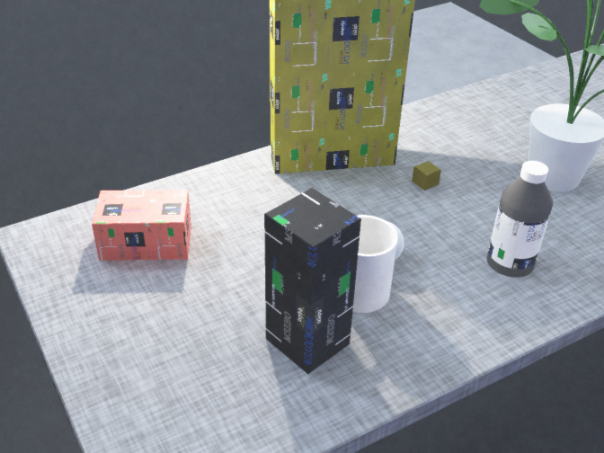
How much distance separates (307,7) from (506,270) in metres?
0.439

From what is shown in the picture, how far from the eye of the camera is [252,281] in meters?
0.980

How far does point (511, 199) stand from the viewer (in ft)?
3.087

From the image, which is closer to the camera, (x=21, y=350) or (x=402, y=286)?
(x=402, y=286)

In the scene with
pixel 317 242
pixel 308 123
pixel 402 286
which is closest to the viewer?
pixel 317 242

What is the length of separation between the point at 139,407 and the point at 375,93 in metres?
0.571

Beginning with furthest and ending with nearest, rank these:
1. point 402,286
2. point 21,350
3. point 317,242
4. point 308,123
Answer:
point 21,350, point 308,123, point 402,286, point 317,242

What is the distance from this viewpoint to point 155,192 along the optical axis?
1019 millimetres

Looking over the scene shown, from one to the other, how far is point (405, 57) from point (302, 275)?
0.447 metres

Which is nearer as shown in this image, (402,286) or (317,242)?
(317,242)

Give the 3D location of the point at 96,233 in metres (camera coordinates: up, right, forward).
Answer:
(-0.009, -0.272, 0.973)

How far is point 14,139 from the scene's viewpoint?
8.074 ft

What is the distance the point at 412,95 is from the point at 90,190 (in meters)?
1.016

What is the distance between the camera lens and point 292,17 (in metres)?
1.012

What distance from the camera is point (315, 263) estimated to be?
757mm

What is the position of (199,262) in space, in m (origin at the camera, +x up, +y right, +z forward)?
(-0.050, -0.139, 1.006)

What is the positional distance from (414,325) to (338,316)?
5.07 inches

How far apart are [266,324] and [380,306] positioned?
0.155m

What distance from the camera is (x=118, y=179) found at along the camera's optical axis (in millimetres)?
2297

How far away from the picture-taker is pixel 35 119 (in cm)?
256.2

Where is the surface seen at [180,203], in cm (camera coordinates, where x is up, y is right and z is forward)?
(3.1, -16.5, 100.1)

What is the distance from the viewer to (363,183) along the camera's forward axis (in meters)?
1.156
